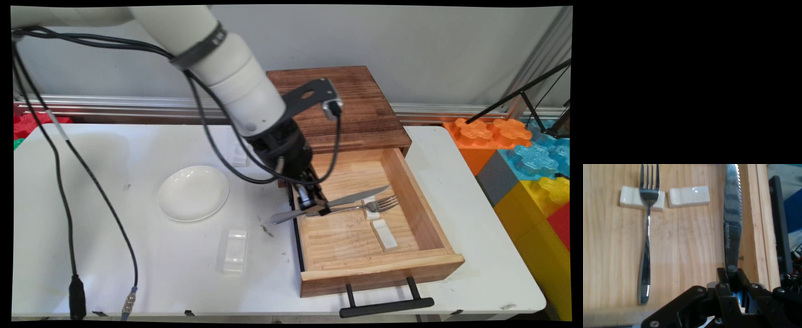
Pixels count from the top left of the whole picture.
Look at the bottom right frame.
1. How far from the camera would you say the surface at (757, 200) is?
about 308 millimetres
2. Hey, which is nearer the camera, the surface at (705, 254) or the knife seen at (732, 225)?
the knife seen at (732, 225)
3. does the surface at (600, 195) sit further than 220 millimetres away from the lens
yes
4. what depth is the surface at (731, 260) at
about 171 millimetres
